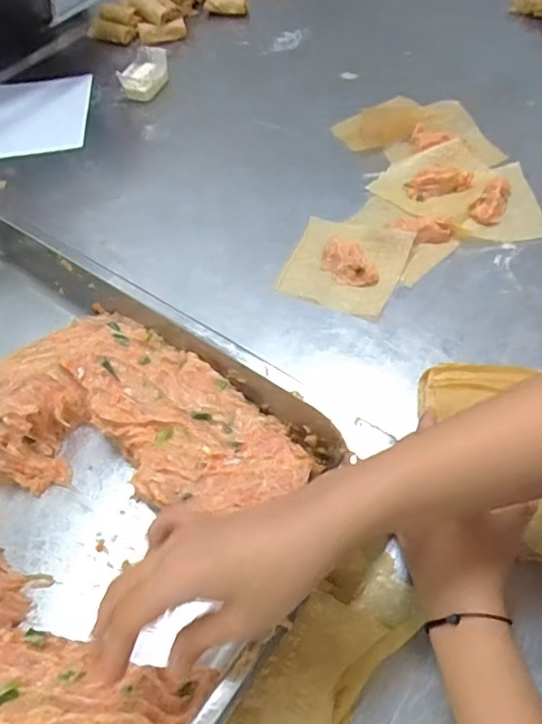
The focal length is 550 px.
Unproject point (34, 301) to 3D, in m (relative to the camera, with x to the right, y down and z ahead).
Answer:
(-0.243, -0.062, 0.566)

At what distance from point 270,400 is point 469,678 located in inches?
8.95

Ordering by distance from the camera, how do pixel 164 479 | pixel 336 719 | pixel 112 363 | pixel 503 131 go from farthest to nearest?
1. pixel 503 131
2. pixel 112 363
3. pixel 164 479
4. pixel 336 719

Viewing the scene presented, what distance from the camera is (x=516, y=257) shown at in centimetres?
56.0

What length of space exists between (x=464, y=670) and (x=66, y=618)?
27.0cm

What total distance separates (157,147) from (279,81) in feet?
0.718

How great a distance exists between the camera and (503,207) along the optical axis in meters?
0.603

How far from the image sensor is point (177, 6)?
862 mm

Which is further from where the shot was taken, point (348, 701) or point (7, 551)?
point (7, 551)

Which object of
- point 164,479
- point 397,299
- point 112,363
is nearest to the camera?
point 164,479

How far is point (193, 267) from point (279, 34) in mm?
485

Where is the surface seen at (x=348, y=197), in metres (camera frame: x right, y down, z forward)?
(0.091, -0.191, 0.639)

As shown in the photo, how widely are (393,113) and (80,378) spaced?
19.34 inches

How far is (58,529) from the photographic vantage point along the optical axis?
0.428 meters

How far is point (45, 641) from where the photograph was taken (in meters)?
0.367

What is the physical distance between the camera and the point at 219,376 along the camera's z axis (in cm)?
45.1

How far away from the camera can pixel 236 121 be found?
0.729 m

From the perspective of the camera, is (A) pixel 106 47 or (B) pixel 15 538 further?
(A) pixel 106 47

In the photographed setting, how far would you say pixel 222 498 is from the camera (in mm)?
396

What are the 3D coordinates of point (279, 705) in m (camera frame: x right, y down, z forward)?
(0.005, 0.209, 0.335)

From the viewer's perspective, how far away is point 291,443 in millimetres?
424

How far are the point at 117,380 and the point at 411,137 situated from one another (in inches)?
18.40

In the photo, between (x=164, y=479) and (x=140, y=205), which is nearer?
(x=164, y=479)
